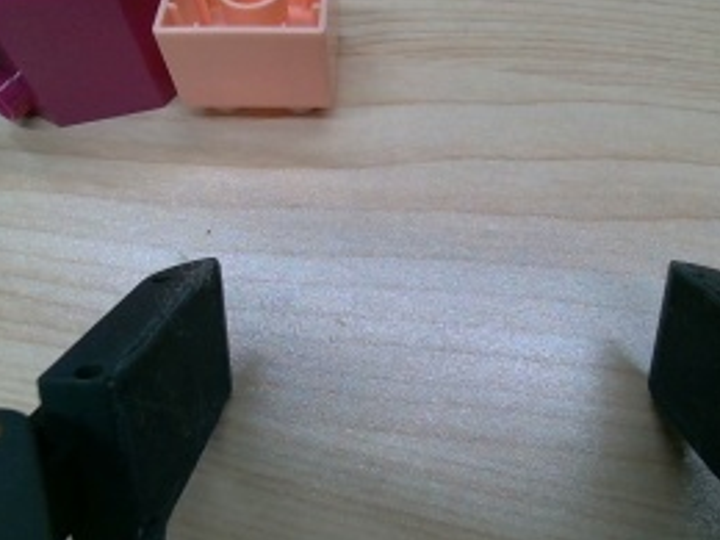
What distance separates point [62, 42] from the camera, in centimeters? 11.9 centimeters.
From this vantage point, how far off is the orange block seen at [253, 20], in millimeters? 120 millimeters.
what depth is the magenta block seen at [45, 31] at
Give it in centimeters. 11.6 centimeters.
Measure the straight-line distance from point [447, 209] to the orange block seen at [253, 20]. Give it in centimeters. 5.3 centimeters.
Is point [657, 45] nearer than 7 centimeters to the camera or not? Nope.
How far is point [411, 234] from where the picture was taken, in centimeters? 11.9 centimeters.
